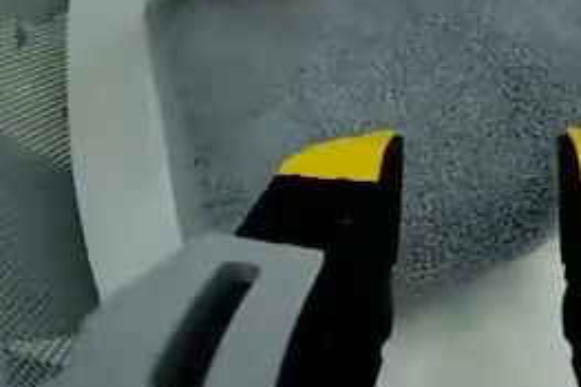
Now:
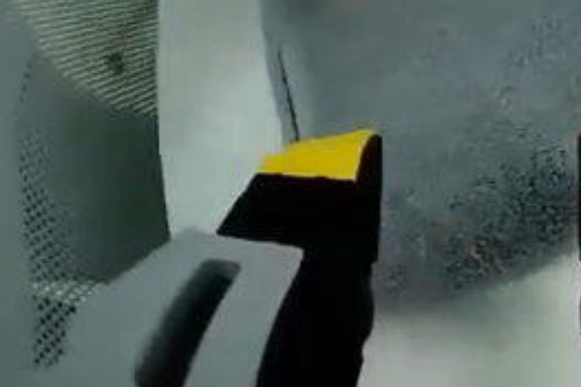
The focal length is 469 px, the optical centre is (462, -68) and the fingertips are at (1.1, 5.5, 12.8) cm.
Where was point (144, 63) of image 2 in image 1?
[61, 114]
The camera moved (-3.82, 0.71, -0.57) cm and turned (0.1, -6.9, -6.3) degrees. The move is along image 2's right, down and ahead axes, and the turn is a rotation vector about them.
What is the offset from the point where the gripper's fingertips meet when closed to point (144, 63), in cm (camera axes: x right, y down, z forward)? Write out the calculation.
In image 1: (61, 114)
Lens distortion: too large to triangulate
Estimated depth: about 20.0 cm
Right of the camera: about -16.9 cm
Down from the camera: about 6.9 cm
Offset = (right, down, depth) - fingertips = (-16.9, 6.9, 20.0) - (1.1, 5.5, 12.8) = (-18.0, 1.4, 7.2) cm
Would the fingertips close on that exact spot? no
